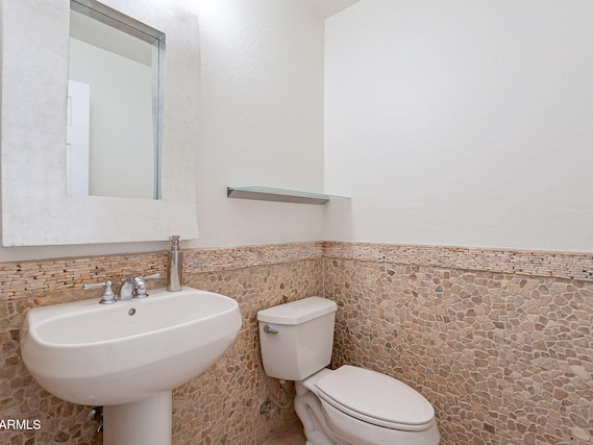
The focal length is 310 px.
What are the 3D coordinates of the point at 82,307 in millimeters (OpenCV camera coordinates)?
(-655, 262, 960)

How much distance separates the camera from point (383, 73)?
1.74 meters

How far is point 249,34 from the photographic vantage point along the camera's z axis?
5.15ft

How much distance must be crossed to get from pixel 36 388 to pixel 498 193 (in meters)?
1.85

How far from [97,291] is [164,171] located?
488mm

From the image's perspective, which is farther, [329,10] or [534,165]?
[329,10]

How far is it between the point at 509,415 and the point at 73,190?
1.88 m

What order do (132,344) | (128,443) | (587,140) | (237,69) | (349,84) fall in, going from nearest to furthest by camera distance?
1. (132,344)
2. (128,443)
3. (587,140)
4. (237,69)
5. (349,84)

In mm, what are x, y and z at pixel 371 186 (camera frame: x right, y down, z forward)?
(431, -209, 1780)

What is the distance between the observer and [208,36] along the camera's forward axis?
1398 millimetres

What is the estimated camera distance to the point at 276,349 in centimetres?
151

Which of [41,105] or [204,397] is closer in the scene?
[41,105]

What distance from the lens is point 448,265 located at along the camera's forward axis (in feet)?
4.86

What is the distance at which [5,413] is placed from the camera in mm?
903

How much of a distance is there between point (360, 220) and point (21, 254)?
58.7 inches

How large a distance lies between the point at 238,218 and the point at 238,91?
618 mm

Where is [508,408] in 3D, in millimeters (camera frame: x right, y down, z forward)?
(894, 784, 1308)

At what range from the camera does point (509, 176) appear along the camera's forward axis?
1350 millimetres

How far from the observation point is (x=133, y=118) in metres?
1.18

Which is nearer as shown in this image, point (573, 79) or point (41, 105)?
point (41, 105)

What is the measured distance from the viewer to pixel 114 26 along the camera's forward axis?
44.6 inches

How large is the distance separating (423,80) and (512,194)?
72 cm

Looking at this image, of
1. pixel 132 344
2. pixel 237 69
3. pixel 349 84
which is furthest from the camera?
pixel 349 84
